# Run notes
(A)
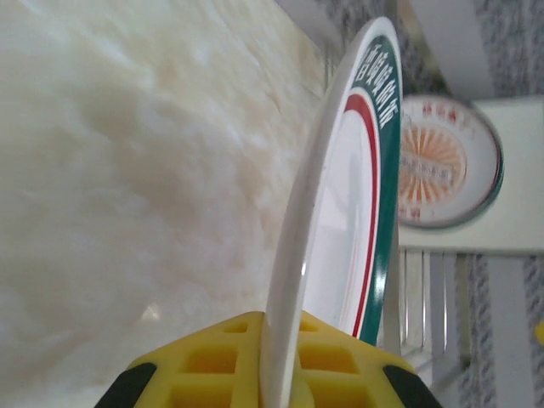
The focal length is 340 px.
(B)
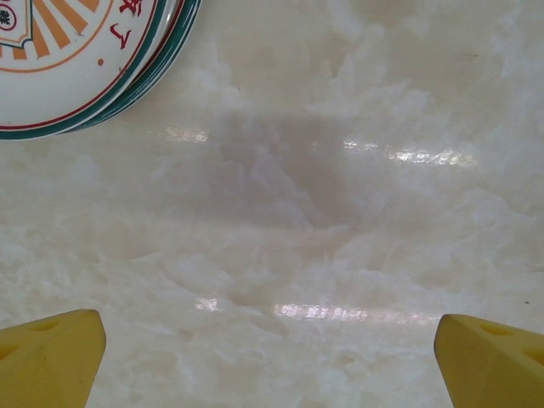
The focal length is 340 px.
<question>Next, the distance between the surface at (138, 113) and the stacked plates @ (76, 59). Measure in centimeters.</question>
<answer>about 4.4 cm</answer>
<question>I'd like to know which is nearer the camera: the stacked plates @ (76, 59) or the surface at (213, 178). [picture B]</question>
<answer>the stacked plates @ (76, 59)</answer>
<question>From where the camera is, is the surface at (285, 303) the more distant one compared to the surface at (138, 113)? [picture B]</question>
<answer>yes</answer>
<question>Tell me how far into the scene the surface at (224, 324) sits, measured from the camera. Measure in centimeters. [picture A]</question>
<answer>about 8.3 cm</answer>
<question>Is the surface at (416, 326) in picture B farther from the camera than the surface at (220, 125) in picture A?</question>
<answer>no</answer>
